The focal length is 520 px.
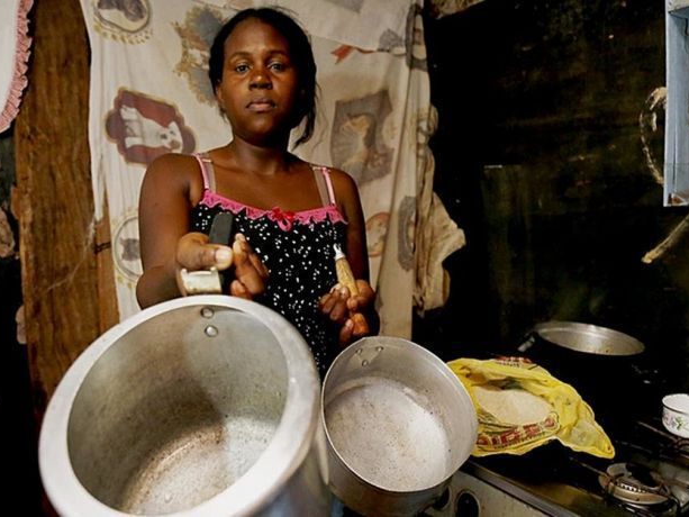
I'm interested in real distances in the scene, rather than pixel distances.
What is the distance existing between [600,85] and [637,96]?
0.13 m

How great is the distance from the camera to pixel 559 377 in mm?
1327

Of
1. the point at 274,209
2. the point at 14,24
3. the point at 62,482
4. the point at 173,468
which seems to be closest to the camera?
the point at 62,482

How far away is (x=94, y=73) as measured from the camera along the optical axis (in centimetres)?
136

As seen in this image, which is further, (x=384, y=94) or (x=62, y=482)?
(x=384, y=94)

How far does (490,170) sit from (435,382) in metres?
1.32

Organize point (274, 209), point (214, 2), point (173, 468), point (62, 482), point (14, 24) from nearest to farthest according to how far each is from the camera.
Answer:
point (62, 482) < point (173, 468) < point (274, 209) < point (14, 24) < point (214, 2)

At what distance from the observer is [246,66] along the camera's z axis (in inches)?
38.5

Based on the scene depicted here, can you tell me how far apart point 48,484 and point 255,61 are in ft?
2.53

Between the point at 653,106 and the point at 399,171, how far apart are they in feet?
2.78

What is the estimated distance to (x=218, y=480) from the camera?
66 centimetres

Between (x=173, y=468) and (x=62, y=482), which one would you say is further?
(x=173, y=468)

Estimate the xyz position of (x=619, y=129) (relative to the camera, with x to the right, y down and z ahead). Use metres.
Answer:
(0.85, -0.40, 1.57)

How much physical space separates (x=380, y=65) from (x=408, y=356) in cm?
134

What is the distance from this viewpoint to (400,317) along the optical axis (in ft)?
6.49

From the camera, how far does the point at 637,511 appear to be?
0.99m

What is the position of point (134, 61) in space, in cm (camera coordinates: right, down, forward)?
(-55, -52, 139)

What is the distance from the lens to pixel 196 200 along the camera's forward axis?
37.0 inches

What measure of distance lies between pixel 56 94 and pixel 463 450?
4.31 ft

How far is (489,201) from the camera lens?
198 centimetres

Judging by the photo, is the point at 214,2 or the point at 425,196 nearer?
the point at 214,2

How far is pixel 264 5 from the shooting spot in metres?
1.60

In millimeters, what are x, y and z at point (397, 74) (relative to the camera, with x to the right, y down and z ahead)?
(197, -684, 1930)
